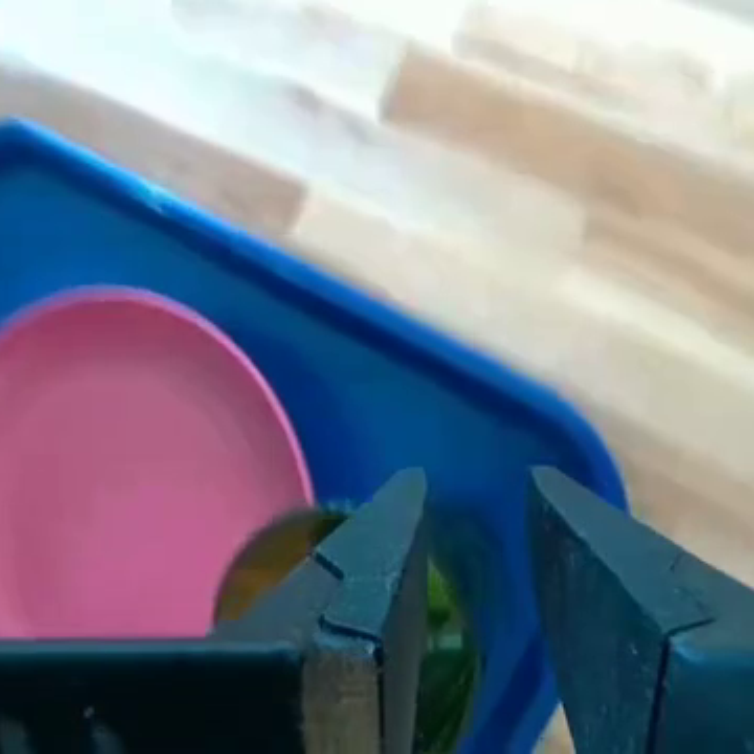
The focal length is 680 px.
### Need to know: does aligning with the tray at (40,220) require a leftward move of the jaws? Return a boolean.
true

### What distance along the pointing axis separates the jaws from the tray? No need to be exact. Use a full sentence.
Ignoring sideways offset, the tray is ahead of the fingertips along the gripper's pointing direction by 32 cm.

